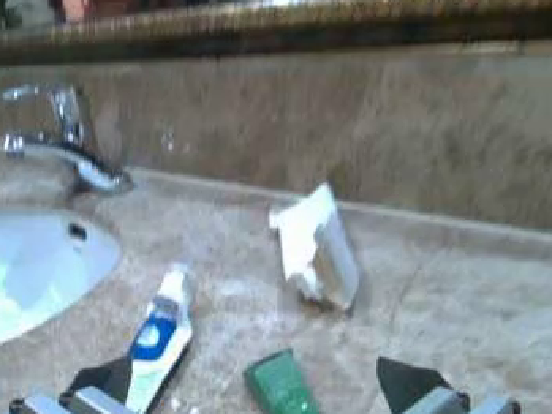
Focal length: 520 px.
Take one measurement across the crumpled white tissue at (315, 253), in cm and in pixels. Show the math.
True size ≈ 6.1 cm
Edges: (281, 266), (348, 242)
Apparent size = √((348 − 281)² + (266 − 242)²) = 71 px
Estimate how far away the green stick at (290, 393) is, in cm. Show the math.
True size ≈ 3.2 cm
Edges: (260, 408), (309, 385)
Apparent size = √((309 − 260)² + (408 − 385)²) = 54 px
Depth = focal length × true size / apparent size = 520 × 3.2 / 54 = 30.8 cm
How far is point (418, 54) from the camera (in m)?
0.503
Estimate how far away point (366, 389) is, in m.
0.335
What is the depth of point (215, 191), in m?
0.681
